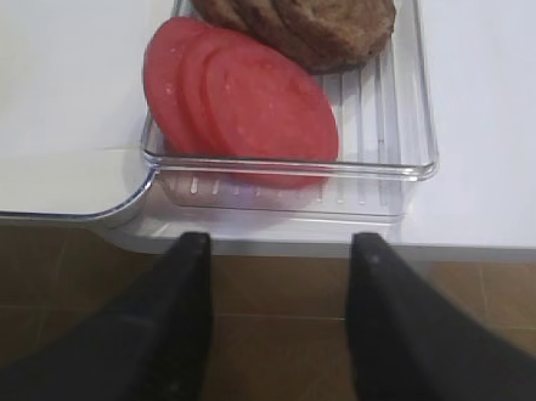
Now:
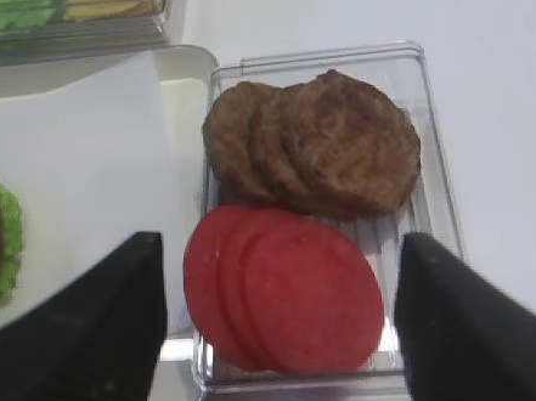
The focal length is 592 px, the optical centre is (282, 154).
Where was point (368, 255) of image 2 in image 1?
[331, 104]
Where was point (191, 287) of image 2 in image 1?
[151, 73]
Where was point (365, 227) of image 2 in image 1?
[330, 82]
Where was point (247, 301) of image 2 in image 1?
[206, 94]
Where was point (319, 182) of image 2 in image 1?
[292, 11]
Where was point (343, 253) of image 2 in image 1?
[306, 89]
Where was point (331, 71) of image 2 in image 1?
out of view
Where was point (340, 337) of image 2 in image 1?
[294, 153]
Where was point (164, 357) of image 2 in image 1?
[110, 166]
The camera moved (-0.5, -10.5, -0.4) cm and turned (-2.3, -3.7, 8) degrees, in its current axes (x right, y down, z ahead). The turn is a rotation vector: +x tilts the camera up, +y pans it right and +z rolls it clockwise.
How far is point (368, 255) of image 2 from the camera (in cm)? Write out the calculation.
Match in image 1: (331, 104)
Lens distortion: small
Corrected for the turn = (331, 104) rotated by (2.3, 3.7, -8) degrees = (361, 70)
Shift in y = 70 - 255 = -185 px
Pixels from centre = 70 - 154 = -84 px
Depth = (focal length · move down - pixels from centre · move ahead) / shift = (592 · (-10.5) - (-84) · (-0.4)) / (-185) = (-6216 - 33.6) / (-185) = -6249.6 / (-185) = 33.8 cm
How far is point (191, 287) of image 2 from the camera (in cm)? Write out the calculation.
Match in image 1: (151, 73)
Lens distortion: small
Corrected for the turn = (151, 73) rotated by (2.3, 3.7, -8) degrees = (178, 66)
Shift in y = 66 - 287 = -221 px
Pixels from centre = 66 - 154 = -88 px
Depth = (focal length · move down - pixels from centre · move ahead) / shift = (592 · (-10.5) - (-88) · (-0.4)) / (-221) = (-6216 - 35.2) / (-221) = -6251.2 / (-221) = 28.3 cm
